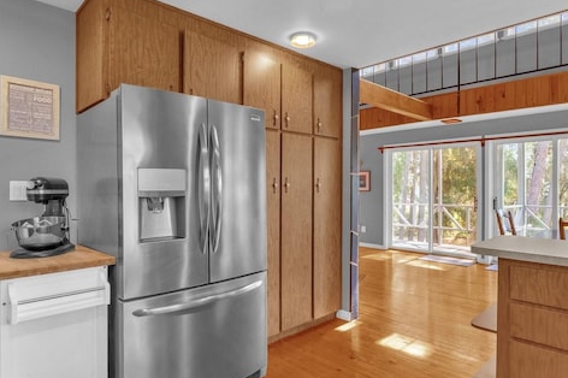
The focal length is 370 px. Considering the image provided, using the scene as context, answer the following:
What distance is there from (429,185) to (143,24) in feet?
19.6

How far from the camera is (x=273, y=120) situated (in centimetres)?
292

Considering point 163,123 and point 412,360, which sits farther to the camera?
point 412,360

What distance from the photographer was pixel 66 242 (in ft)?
6.77

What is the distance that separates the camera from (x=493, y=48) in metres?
5.76

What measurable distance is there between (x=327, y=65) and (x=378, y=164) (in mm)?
4542

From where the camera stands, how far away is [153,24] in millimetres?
2264

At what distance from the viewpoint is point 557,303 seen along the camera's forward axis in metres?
1.73

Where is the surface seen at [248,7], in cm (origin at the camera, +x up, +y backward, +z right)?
(113, -234, -22)

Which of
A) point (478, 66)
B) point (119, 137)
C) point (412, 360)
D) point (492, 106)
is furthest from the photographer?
point (478, 66)

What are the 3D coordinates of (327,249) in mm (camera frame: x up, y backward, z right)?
(-557, -3365, 402)

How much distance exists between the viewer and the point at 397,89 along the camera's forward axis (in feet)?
22.5

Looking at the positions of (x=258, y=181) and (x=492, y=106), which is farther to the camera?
(x=492, y=106)

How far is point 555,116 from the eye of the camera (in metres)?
5.39

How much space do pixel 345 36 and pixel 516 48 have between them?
4.21m

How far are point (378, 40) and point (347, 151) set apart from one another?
3.41ft

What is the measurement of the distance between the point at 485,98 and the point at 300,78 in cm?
328

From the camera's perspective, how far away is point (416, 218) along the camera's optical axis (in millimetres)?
7188

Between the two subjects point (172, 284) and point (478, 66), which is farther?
point (478, 66)

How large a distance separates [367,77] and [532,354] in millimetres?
6575

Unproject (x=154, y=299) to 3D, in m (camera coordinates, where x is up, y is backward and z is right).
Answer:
(-0.56, -1.89, -0.66)

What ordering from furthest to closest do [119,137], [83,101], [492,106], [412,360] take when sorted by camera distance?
[492,106], [412,360], [83,101], [119,137]

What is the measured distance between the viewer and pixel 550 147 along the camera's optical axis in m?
5.54
